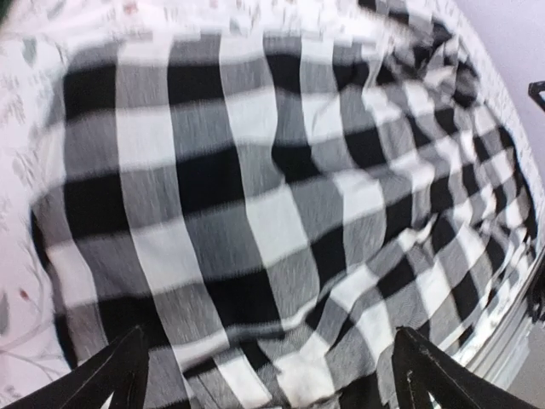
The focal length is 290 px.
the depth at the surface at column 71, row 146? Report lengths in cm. 15.8 cm
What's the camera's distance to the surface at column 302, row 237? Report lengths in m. 0.193 m
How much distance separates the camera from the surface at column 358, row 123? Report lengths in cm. 25.0 cm
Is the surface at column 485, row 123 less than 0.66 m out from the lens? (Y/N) Y
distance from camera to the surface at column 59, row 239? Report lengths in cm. 15.2 cm
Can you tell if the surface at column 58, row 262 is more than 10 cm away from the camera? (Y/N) Y
